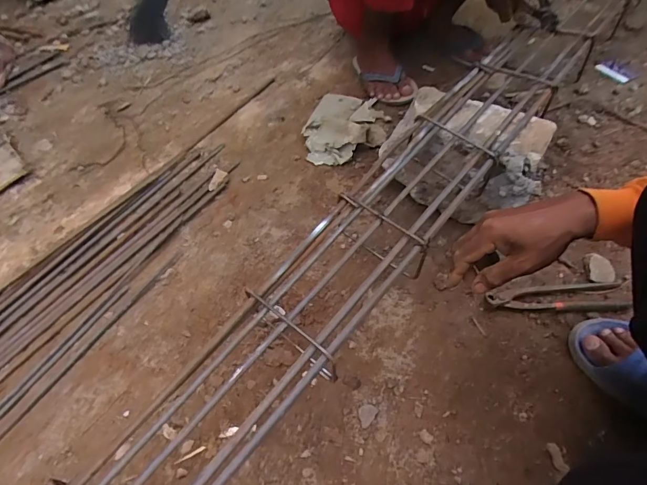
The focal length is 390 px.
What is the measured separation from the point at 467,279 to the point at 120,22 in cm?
134.4

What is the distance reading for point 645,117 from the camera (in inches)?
33.83

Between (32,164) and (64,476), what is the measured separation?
0.706 meters

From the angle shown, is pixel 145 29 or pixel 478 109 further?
pixel 145 29

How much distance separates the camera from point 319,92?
100.1cm

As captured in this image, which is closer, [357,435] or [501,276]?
[501,276]

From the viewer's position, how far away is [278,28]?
1.150 meters

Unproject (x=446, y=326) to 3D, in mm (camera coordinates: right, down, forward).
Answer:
(200, 137, 631)

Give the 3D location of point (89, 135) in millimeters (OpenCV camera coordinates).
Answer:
(-579, -266, 962)

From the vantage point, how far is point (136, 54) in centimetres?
112.0

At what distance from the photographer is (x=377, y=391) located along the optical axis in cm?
57.6

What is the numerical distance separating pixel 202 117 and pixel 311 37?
0.421 metres

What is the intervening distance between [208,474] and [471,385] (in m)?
0.386

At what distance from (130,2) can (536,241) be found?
1.464 meters

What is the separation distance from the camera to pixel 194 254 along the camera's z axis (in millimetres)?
757

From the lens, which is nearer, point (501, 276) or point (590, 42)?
point (501, 276)

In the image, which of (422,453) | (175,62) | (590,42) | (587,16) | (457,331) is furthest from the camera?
(175,62)

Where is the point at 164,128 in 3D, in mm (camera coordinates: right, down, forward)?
(-392, -282, 959)

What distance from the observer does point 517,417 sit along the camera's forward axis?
1.780ft

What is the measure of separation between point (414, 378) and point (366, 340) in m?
0.091

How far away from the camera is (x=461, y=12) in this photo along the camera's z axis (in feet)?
3.497

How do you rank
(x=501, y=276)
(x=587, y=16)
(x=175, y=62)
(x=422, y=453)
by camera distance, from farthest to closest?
(x=175, y=62) → (x=587, y=16) → (x=422, y=453) → (x=501, y=276)

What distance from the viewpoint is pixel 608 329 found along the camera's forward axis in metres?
0.573
